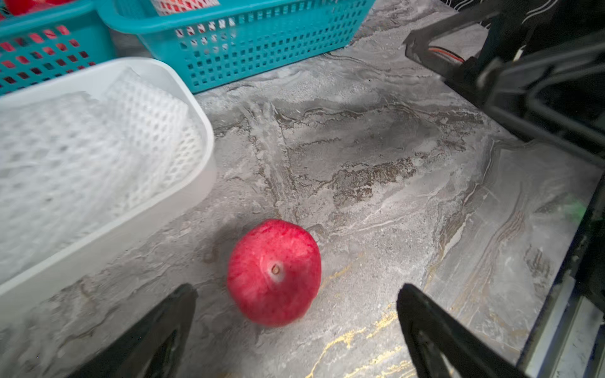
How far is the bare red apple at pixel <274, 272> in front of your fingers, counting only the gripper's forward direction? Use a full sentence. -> In the gripper's forward direction, the gap from the tips to the bare red apple at pixel <274, 272> measures 39 millimeters.
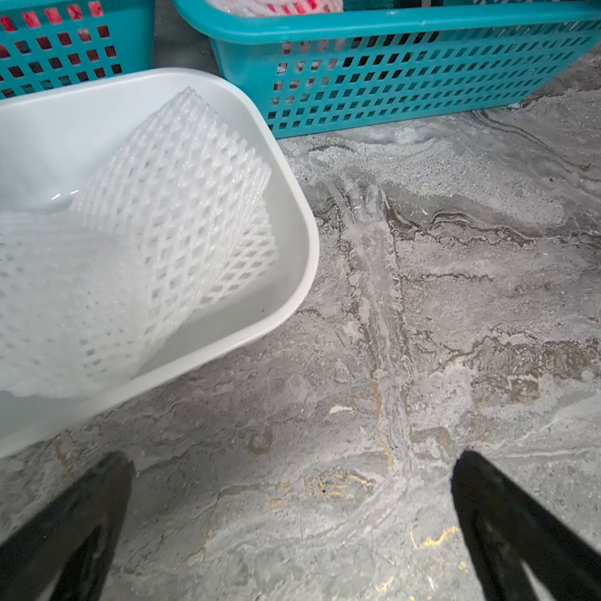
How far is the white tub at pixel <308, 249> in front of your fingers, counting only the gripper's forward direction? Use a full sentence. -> In the gripper's forward direction, the gap from the tips to the white tub at pixel <308, 249> measures 96 millimeters.
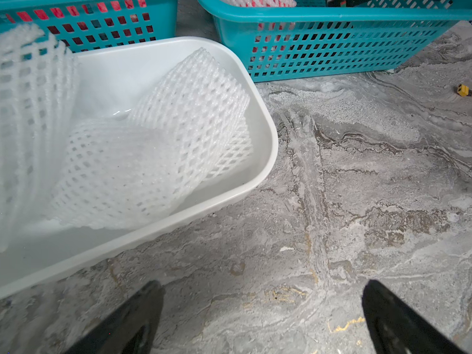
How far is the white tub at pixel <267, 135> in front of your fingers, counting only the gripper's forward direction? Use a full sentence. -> In the gripper's forward direction, the gap from the tips to the white tub at pixel <267, 135> measures 115 millimeters.
